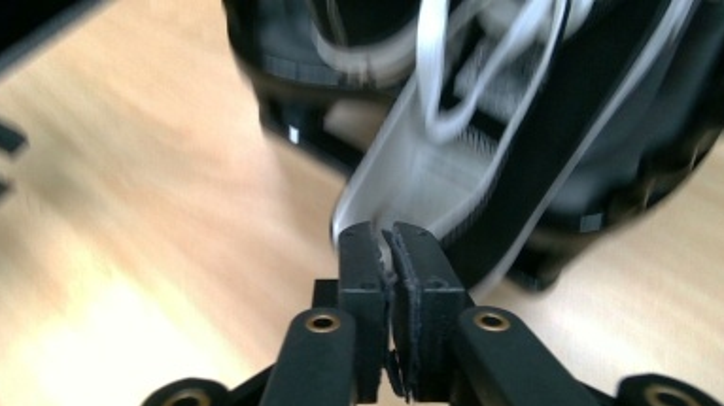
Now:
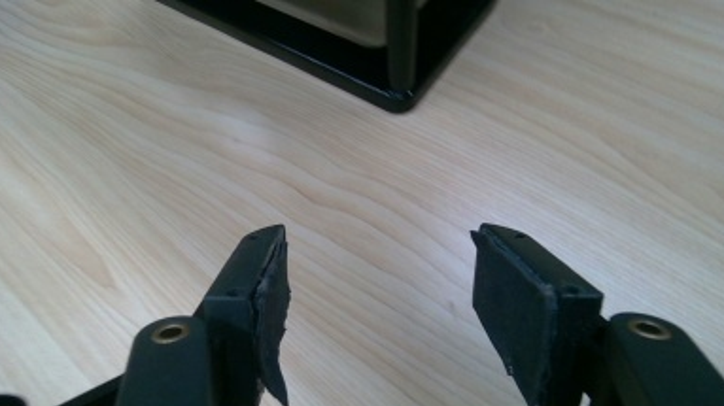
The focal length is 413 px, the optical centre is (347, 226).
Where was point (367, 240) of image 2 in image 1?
out of view
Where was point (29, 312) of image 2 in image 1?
out of view
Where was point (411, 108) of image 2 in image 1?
[545, 289]
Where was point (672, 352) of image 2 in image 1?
on the gripper
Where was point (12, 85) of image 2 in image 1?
[152, 230]
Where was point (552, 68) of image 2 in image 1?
[669, 257]
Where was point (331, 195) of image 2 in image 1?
hidden
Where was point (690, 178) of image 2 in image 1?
out of view
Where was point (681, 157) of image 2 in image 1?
out of view
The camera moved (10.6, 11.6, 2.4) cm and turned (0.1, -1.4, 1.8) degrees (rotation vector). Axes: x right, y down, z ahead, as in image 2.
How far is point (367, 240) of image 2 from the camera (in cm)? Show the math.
Same point in image 1: out of view, so can't triangulate
Depth by eye ≈ 22.3 cm
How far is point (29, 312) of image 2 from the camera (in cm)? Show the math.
Same point in image 1: out of view, so can't triangulate
Depth by eye ≈ 22.7 cm
